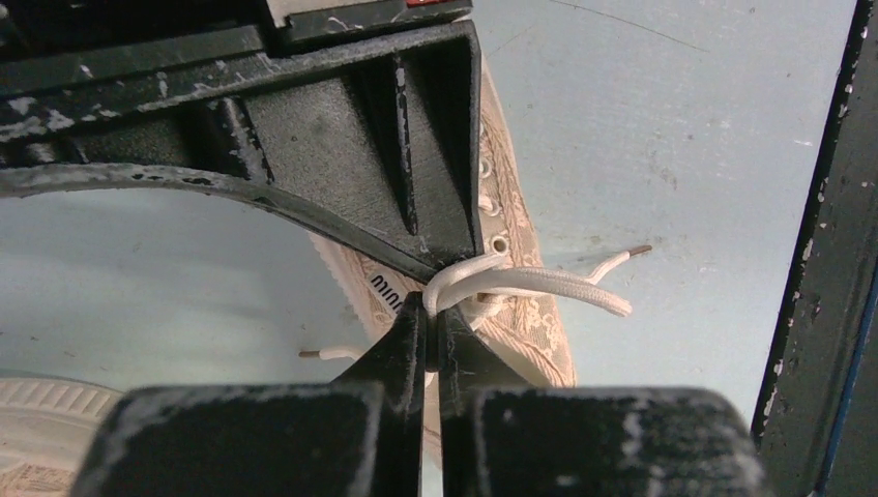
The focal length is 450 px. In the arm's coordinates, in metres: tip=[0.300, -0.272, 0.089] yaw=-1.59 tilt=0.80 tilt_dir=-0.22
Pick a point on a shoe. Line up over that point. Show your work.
Shoe: pixel (510, 315)
Going straight down, the gripper lands at: (406, 268)
Error right in the picture ~ 0.030 m
Error up in the picture ~ -0.008 m
Picture right, in the arm's axes = (cos(yaw), sin(yaw)) = (cos(-1.59), sin(-1.59)) = (-0.019, -1.000)
Picture up, in the arm's axes = (-sin(yaw), cos(yaw)) = (1.000, -0.019)
Move = error right * picture right + error up * picture up = 0.030 * (-0.019, -1.000) + (-0.008) * (1.000, -0.019) = (-0.009, -0.030) m
New position = tip + move = (0.300, -0.272) + (-0.009, -0.030) = (0.291, -0.302) m
Length of the move = sqrt((-0.009)**2 + (-0.030)**2) = 0.031 m
Lined up to begin with (within 0.02 m)? 0.031 >= 0.02, so no
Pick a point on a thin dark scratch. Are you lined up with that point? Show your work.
Thin dark scratch: pixel (641, 28)
Going straight down, the gripper lands at: (406, 268)
Error right in the picture ~ 0.129 m
Error up in the picture ~ 0.126 m
Picture right, in the arm's axes = (cos(yaw), sin(yaw)) = (cos(-1.59), sin(-1.59)) = (-0.019, -1.000)
Picture up, in the arm's axes = (-sin(yaw), cos(yaw)) = (1.000, -0.019)
Move = error right * picture right + error up * picture up = 0.129 * (-0.019, -1.000) + 0.126 * (1.000, -0.019) = (0.124, -0.131) m
New position = tip + move = (0.300, -0.272) + (0.124, -0.131) = (0.424, -0.403) m
Length of the move = sqrt(0.124**2 + (-0.131)**2) = 0.180 m
Lined up (within 0.02 m)? 0.180 >= 0.02, so no
